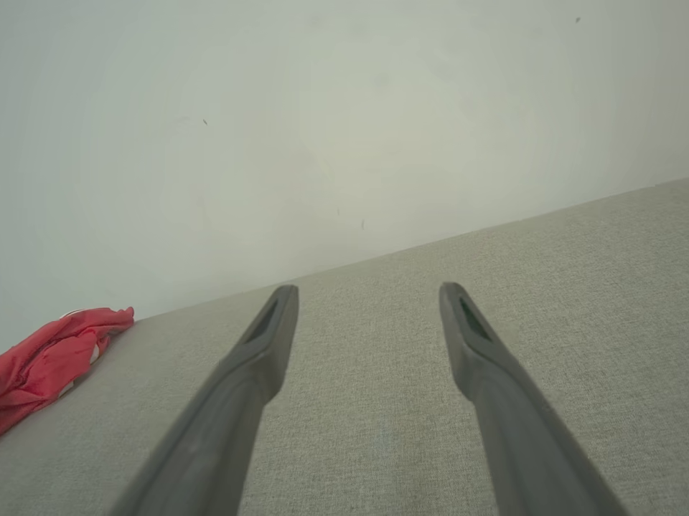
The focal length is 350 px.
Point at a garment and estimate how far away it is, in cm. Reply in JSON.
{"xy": [6, 388], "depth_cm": 38.0}
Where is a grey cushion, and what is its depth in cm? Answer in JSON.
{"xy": [657, 292], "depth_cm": 25.8}
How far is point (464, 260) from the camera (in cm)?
38.5
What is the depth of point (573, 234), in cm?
36.7
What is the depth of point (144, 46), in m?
0.518
